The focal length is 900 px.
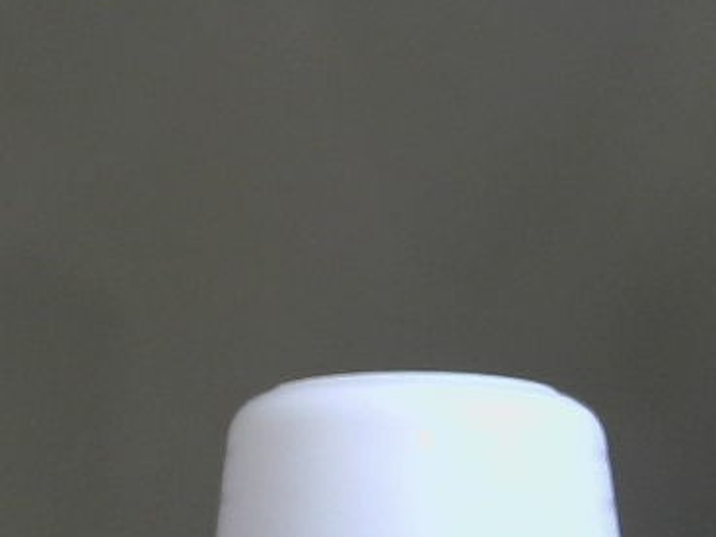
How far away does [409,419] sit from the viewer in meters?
0.117

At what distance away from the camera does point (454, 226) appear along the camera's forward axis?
0.256m

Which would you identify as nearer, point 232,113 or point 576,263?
point 232,113

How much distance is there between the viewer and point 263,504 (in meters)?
0.118

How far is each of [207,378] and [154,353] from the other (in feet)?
0.053

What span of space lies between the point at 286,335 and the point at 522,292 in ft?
0.226

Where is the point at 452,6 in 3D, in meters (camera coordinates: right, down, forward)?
(0.026, -0.072, 0.245)

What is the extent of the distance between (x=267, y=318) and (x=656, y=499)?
13.2 centimetres

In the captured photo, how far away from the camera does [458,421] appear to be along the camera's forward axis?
11.8 cm

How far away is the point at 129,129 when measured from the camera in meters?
0.237

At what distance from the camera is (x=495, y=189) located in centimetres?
25.6

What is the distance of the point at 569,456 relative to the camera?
0.122 m

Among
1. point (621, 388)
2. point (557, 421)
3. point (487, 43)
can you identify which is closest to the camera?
point (557, 421)

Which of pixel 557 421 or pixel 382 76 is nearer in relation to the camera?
pixel 557 421

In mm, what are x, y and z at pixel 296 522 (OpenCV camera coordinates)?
(-8, 31, 114)

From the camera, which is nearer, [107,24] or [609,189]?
[107,24]

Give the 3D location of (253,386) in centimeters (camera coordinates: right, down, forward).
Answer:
(-2.9, 3.3, 25.4)

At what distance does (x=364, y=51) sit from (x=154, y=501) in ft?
0.451

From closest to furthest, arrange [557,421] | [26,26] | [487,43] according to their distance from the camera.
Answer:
[557,421]
[26,26]
[487,43]

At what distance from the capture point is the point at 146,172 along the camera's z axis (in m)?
0.240

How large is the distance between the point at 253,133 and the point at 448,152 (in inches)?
2.14

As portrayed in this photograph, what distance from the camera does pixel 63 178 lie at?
0.777 feet
